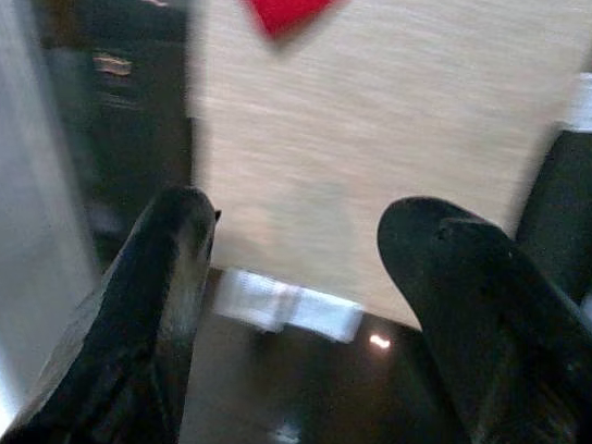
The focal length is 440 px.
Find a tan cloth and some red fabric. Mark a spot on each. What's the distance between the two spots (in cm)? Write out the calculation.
Tan cloth: at (417, 89), depth ≈ 27.7 cm
Red fabric: at (284, 2), depth ≈ 29.5 cm
Offset across the image ≈ 10.4 cm
Depth offset = 29.5 - 27.7 = 1.8 cm
Straight-line distance = √(offset across the image² + depth offset²) = √(10.4² + 1.8²) = 10.6 cm
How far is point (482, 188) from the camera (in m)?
0.282
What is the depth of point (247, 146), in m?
0.351
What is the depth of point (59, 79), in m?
0.455
